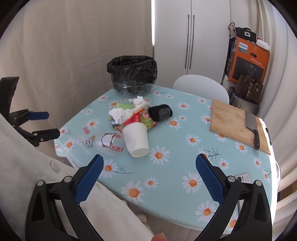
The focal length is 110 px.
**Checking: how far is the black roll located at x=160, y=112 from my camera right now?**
Roughly 0.418 meters.

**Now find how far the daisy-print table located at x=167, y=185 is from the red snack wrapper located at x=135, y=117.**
I'd say 0.236 meters.

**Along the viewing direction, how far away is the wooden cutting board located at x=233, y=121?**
0.417 meters, roughly.

